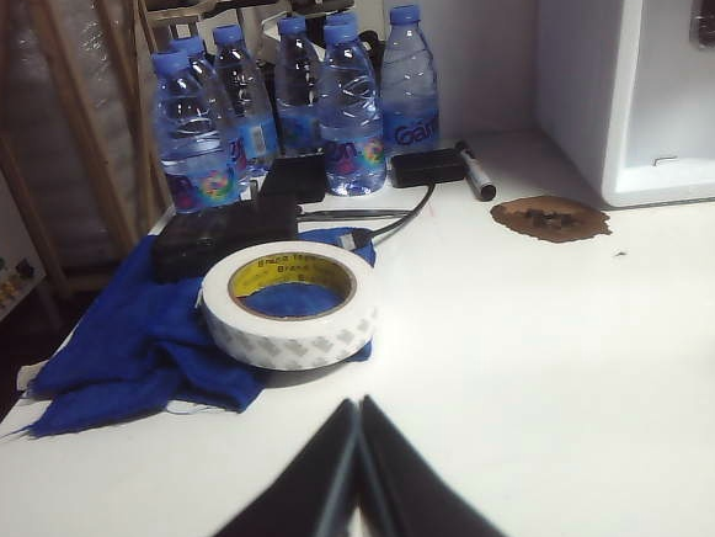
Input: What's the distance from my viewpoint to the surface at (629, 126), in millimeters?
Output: It's about 496 millimeters away.
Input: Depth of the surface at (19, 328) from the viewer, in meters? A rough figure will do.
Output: About 1.70 meters.
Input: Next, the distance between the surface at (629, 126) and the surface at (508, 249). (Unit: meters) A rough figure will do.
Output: Just about 0.16 meters.
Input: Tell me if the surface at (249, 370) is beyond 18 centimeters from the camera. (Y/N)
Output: Y
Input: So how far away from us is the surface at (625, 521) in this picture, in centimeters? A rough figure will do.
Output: Approximately 25 centimeters.
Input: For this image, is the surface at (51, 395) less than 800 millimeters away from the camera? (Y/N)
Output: Y
